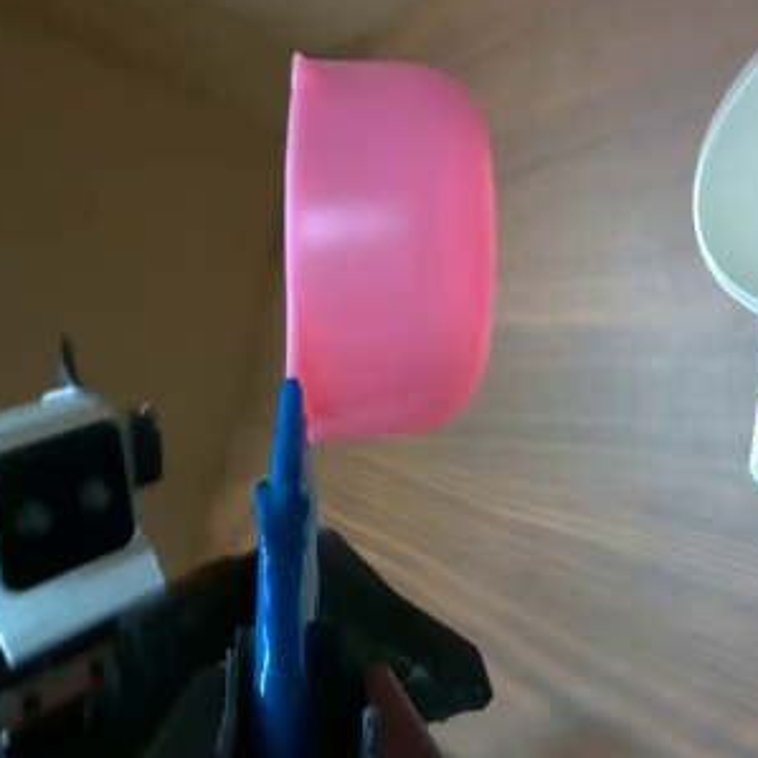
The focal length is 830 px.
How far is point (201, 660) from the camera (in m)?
0.237
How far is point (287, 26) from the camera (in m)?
1.041
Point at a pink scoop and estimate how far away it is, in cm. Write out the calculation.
Position in the image: (389, 160)
Opposite edges: (390, 62), (390, 432)
Size in pixels = 432 - 62 = 370 px
Physical size ≈ 6.1 cm
Depth = focal length · physical size / size in pixels = 830 · 6.1 / 370 = 13.7 cm
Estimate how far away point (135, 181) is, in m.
1.008
